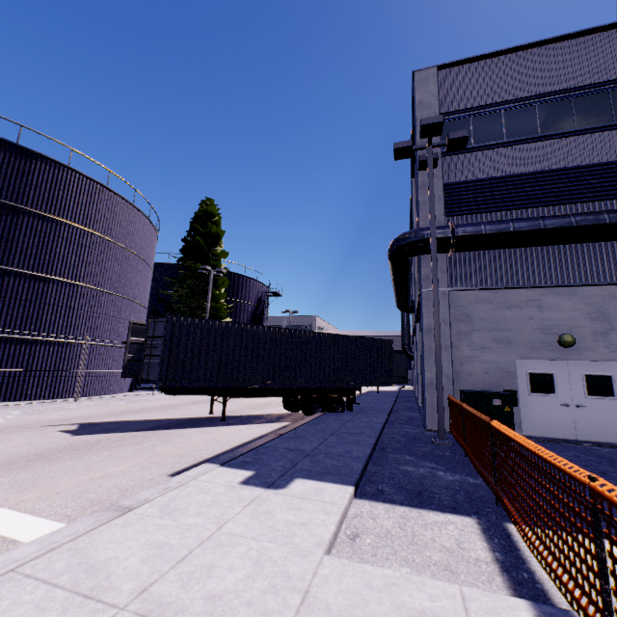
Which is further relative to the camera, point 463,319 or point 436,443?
point 463,319

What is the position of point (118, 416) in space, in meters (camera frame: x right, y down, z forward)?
(-7.41, 4.22, 12.01)

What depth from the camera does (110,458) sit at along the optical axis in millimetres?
6832

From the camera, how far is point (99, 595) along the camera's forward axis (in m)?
2.47

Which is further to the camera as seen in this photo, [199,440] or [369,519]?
[199,440]

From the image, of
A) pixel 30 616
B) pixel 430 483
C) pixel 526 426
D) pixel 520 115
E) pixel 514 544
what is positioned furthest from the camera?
pixel 520 115

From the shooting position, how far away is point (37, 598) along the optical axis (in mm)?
2412

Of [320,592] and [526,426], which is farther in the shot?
[526,426]

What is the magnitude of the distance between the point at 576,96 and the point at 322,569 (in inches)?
671

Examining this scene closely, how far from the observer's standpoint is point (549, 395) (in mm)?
10188

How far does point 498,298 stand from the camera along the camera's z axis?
11109 mm

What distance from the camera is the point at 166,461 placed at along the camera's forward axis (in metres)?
6.78

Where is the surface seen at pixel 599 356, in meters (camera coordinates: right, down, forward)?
(9.34, 1.53, 9.91)

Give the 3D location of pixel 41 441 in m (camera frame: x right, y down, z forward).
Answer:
(-6.96, 3.46, 8.05)

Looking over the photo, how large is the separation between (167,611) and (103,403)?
641 inches

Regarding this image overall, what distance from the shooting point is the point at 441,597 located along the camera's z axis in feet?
8.50

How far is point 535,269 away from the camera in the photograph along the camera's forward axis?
35.9 feet

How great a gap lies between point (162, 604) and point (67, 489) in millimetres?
4016

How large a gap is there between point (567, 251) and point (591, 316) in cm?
236

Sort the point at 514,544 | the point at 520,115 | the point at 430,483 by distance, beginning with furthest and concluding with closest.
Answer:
the point at 520,115
the point at 430,483
the point at 514,544

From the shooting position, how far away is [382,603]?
249cm

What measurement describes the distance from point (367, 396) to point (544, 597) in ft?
67.2

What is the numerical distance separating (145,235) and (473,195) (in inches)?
812
